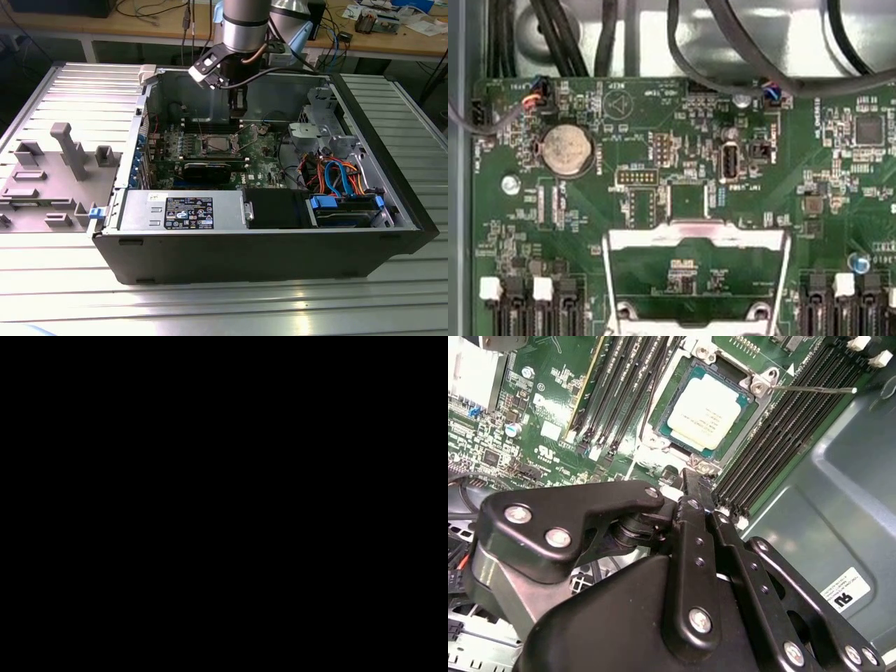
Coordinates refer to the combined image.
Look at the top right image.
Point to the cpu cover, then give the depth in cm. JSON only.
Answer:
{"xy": [693, 235], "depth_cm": 22.4}

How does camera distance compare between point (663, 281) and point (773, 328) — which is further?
point (663, 281)

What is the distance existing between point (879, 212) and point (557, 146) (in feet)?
0.44

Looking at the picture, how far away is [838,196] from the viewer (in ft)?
0.75

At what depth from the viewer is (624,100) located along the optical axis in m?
0.23

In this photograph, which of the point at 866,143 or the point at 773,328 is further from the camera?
the point at 866,143

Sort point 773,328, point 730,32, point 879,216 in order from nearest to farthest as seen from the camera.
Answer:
point 730,32 < point 773,328 < point 879,216

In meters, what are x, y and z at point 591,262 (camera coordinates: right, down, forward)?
(-0.033, 0.039, 0.230)

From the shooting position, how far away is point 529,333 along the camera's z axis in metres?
0.22

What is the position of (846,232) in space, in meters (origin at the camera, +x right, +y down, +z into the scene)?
(0.071, 0.026, 0.229)

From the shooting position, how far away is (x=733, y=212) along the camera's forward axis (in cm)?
23.0

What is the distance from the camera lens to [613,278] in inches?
8.97

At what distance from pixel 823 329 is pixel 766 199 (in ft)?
0.19

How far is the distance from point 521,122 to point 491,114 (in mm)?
13

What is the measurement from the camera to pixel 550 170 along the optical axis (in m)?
0.23

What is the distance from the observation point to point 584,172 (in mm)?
231

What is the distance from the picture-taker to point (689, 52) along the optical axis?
24.9cm
